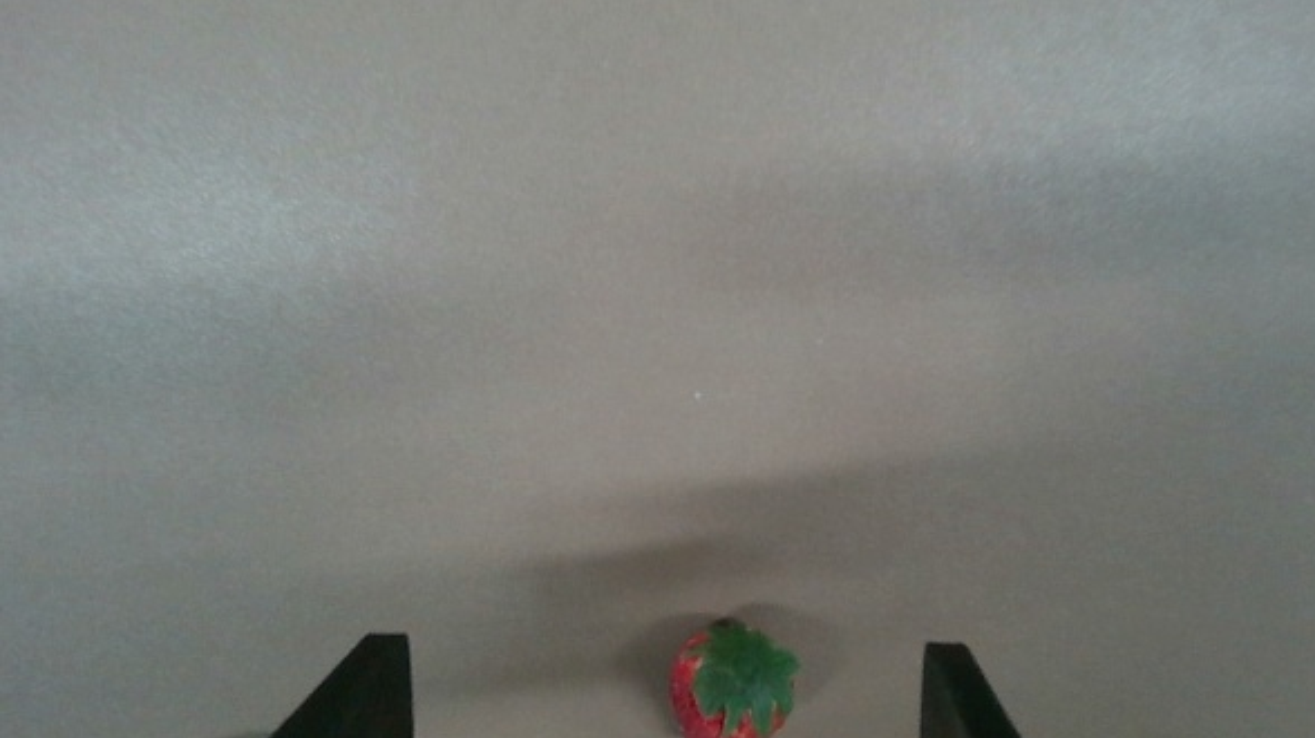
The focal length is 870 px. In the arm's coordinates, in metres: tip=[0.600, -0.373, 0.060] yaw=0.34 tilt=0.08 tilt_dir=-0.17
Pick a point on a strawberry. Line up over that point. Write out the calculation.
Strawberry: at (732, 683)
Spot straight below the gripper: (667, 569)
Offset right in the picture ≈ 0.015 m
Offset up in the picture ≈ -0.023 m
Picture right, in the arm's axes = (cos(yaw), sin(yaw)) = (cos(0.34), sin(0.34)) = (0.943, 0.333)
Picture up, in the arm's axes = (-sin(yaw), cos(yaw)) = (-0.333, 0.943)
Move = offset right × picture right + offset up × picture up = 0.015 × (0.943, 0.333) + (-0.023) × (-0.333, 0.943) = (0.022, -0.017) m
New position = tip + move = (0.600, -0.373) + (0.022, -0.017) = (0.622, -0.390) m
Length of the move = √(0.022² + (-0.017)²) = 0.028 m
Lined up to begin with (within 0.02 m)? 0.028 ≥ 0.02, so no
